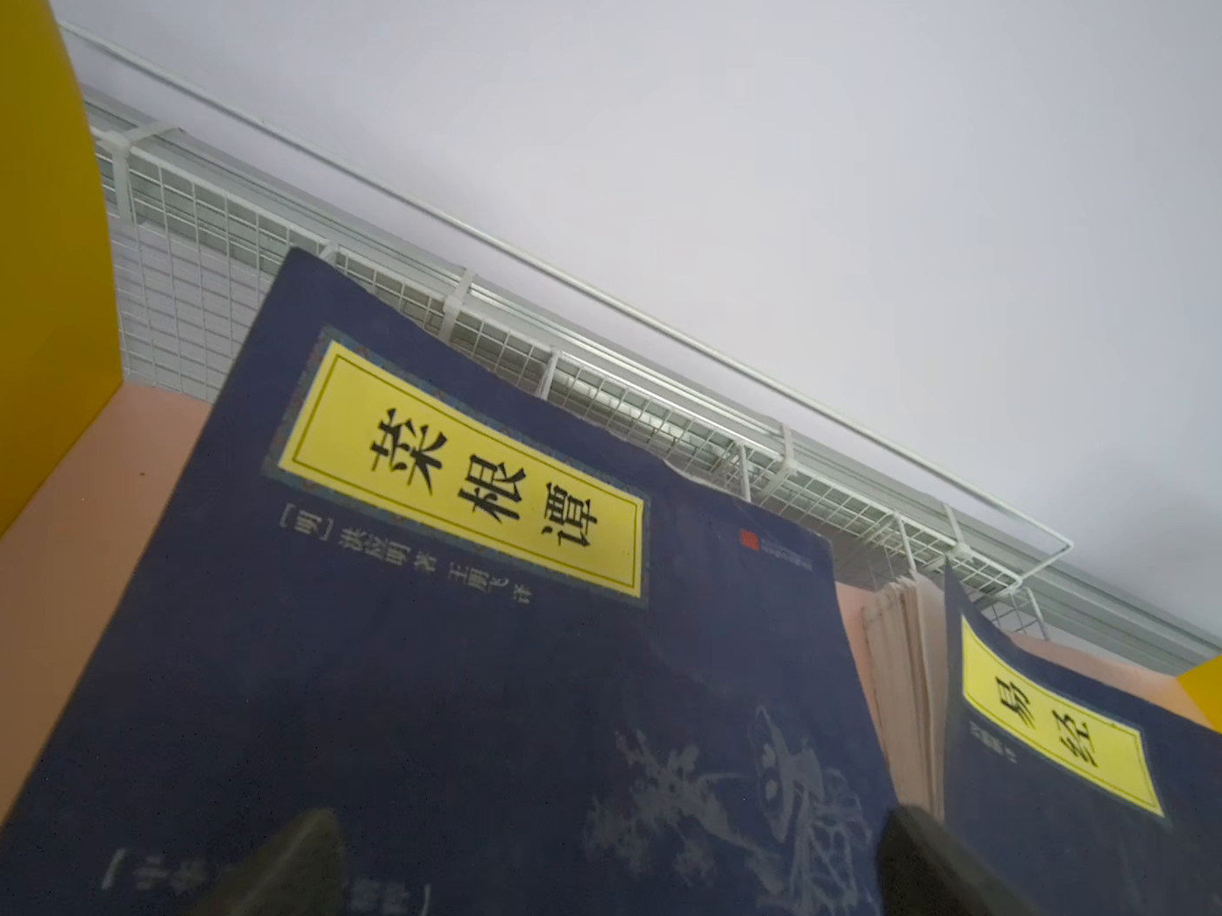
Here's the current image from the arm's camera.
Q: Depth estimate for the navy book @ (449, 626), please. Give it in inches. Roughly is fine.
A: It's roughly 5 inches from the lens.
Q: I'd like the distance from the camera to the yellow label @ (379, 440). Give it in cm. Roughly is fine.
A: It's roughly 14 centimeters from the lens.
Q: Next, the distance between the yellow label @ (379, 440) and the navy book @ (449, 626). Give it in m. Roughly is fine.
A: I get 0.04 meters.
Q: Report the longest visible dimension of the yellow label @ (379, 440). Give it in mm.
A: Maybe 92 millimeters.
